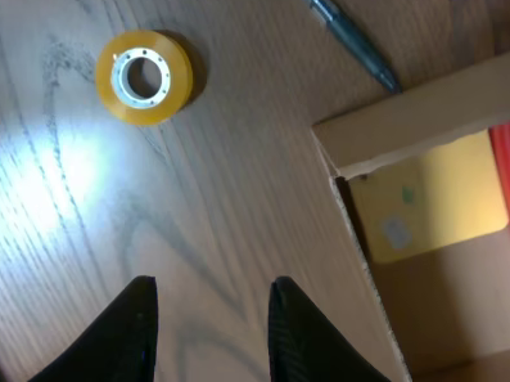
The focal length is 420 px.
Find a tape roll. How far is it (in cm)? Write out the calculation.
Location: (139, 45)
Opposite edges: (96, 78), (192, 78)
Apparent span = 192 - 96 = 96 px
Real span ~ 5.6 cm
Distance = focal length * real span / apparent span = 420 * 5.6 / 96 = 24.5 cm
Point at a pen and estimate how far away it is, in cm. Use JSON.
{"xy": [333, 17], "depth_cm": 23.5}
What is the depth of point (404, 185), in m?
0.240
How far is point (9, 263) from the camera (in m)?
0.304
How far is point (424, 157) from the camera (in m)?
0.236
